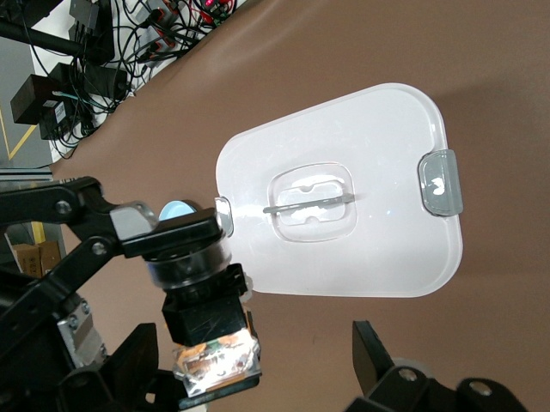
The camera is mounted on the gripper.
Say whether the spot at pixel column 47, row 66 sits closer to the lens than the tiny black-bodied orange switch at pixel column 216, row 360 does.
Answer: No.
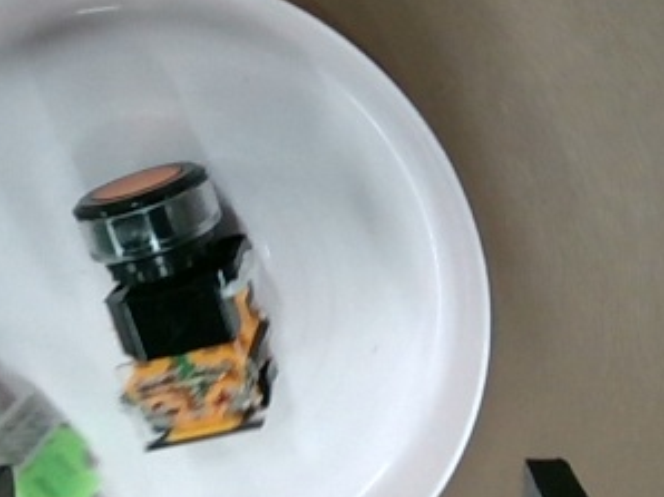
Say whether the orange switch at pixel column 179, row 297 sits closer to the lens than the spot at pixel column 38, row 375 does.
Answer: Yes.
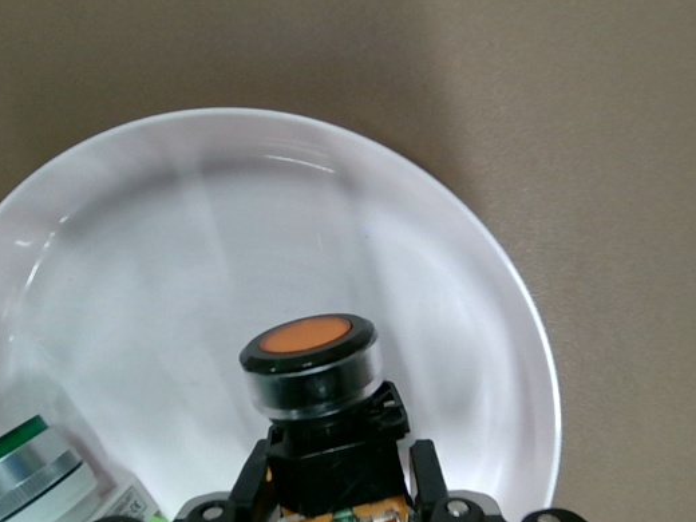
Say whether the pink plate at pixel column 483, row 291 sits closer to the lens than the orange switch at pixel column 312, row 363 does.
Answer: No.
